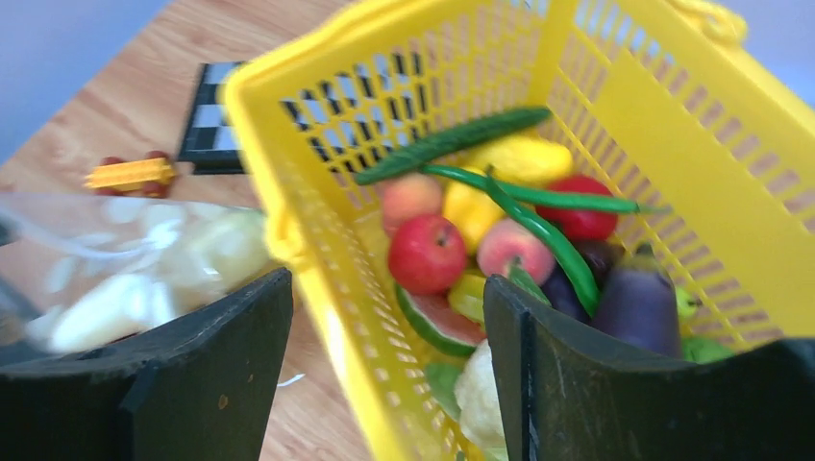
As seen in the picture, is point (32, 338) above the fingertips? No.
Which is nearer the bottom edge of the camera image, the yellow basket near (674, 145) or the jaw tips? The jaw tips are nearer the bottom of the camera image than the yellow basket near (674, 145).
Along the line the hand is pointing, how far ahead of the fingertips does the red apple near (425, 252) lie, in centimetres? 14cm forward.
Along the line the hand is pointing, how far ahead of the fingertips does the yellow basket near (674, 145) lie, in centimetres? 18cm forward.
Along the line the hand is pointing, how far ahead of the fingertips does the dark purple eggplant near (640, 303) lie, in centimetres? 8cm forward.
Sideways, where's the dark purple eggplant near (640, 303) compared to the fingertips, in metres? Estimate: 0.19m to the right.
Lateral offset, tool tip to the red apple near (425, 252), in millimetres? Probably 25mm to the right.
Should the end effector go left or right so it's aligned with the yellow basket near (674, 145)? Looks like right.
